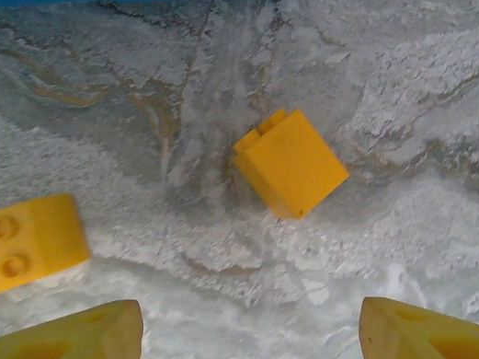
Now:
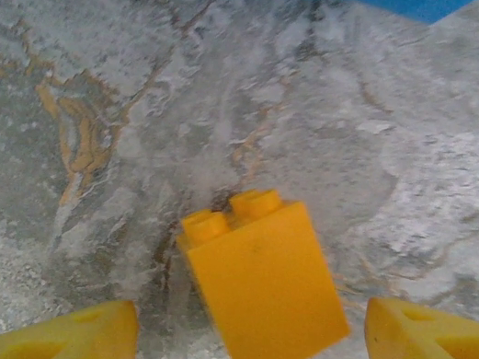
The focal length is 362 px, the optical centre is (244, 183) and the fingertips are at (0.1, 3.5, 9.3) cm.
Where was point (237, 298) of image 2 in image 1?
[277, 169]
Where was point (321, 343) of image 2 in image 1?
[333, 184]
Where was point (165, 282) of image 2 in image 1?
[234, 188]
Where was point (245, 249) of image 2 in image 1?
[273, 142]
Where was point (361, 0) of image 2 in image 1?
out of view
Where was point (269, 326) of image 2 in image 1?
[300, 180]
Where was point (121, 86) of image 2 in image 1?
[173, 80]
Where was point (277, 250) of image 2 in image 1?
[291, 138]
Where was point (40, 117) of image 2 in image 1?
[135, 111]
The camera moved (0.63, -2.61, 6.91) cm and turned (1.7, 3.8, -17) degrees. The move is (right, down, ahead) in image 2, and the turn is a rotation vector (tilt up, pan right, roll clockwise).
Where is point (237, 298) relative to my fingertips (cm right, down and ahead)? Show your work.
In image 1: (277, 169)
Lens distortion: small
Corrected for the turn = (277, 169) rotated by (-1.7, -3.8, 17) degrees = (254, 186)
Disparity in y = 186 − 298 = -112 px
Pixels from centre = 186 − 183 = 3 px
Depth = (focal length × move down − pixels from centre × move ahead) ÷ disparity = (362 × (-2.61) − 3 × 6.91) ÷ (-112) = (-944.82 − 20.73) ÷ (-112) = -965.55 ÷ (-112) = 8.6 cm
Right of the camera = (x − centre x) × depth ÷ focal length = (237 − 244) × 8.6 ÷ 362 = -0.2 cm
Down from the camera = (y − centre y) × depth ÷ focal length = (298 − 183) × 8.6 ÷ 362 = 2.7 cm
Offset = (right, down, depth) − fingertips = (-0.2, 2.7, 8.6) − (0.1, 3.5, 9.3) = (-0.3, -0.8, -0.7) cm
Between the fingers? yes
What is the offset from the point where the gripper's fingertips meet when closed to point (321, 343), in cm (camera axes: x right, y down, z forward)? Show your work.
In image 1: (333, 184)
Lens distortion: small
Corrected for the turn = (333, 184) rotated by (-1.7, -3.8, 17) degrees = (303, 217)
Disparity in y = 217 − 343 = -126 px
Pixels from centre = 217 − 183 = 34 px
Depth = (focal length × move down − pixels from centre × move ahead) ÷ disparity = (362 × (-2.61) − 34 × 6.91) ÷ (-126) = (-944.82 − 234.94) ÷ (-126) = -1179.76 ÷ (-126) = 9.4 cm
Right of the camera = (x − centre x) × depth ÷ focal length = (321 − 244) × 9.4 ÷ 362 = 2.0 cm
Down from the camera = (y − centre y) × depth ÷ focal length = (343 − 183) × 9.4 ÷ 362 = 4.2 cm
Offset = (right, down, depth) − fingertips = (2.0, 4.2, 9.4) − (0.1, 3.5, 9.3) = (1.9, 0.7, 0.1) cm
Between the fingers? yes
